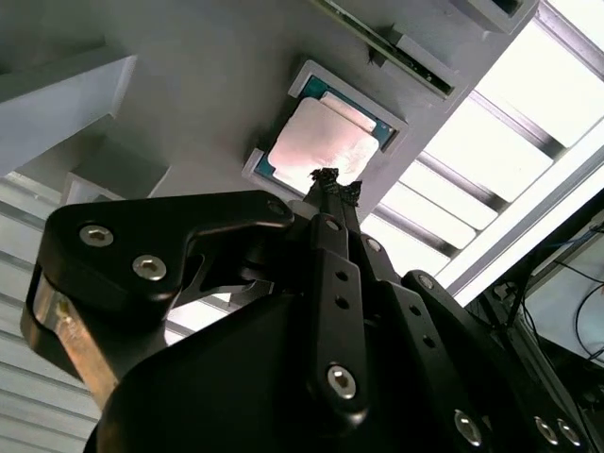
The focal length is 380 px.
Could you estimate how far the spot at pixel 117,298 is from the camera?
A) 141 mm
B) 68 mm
B) 68 mm
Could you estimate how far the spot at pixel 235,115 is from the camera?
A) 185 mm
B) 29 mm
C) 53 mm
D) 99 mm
A) 185 mm
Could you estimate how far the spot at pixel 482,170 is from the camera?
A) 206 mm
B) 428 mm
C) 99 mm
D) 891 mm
A) 206 mm
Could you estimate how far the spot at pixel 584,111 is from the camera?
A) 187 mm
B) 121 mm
A) 187 mm
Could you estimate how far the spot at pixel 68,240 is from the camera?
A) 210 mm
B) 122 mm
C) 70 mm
C) 70 mm
